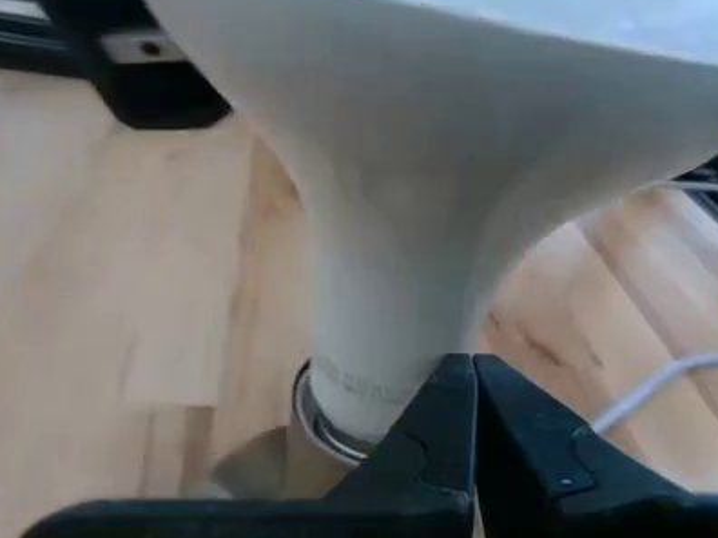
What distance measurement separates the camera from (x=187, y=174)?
371 mm

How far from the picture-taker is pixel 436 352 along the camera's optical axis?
0.399ft

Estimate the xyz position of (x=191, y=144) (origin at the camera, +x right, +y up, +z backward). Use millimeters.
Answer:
(-110, 83, -408)

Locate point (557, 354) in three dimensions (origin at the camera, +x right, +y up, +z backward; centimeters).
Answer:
(9.8, -4.2, -27.9)

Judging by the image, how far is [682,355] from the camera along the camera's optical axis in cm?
29.2

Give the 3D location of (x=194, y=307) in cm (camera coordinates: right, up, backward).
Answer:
(-7.2, -1.7, -27.1)

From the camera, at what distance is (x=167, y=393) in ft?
0.75

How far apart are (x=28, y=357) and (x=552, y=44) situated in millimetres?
230

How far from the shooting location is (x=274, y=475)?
0.668 ft

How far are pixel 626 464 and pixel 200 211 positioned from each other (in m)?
0.31

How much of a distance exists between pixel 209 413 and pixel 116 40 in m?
0.13

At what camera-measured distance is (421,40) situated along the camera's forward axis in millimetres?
69

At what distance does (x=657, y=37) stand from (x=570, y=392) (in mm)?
216

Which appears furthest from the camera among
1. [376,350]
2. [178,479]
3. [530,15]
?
[178,479]

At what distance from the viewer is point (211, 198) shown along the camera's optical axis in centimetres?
35.2

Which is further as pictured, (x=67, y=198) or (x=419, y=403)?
(x=67, y=198)

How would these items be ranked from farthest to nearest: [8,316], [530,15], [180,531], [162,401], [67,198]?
[67,198] > [8,316] > [162,401] > [530,15] > [180,531]

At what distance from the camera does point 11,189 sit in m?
0.33

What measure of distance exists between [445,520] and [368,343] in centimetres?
8.7

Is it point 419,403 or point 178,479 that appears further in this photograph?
point 178,479

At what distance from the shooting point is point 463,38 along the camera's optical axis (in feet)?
0.22

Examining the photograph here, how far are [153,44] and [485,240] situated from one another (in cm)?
13.3

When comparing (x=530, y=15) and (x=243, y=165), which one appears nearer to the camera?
(x=530, y=15)
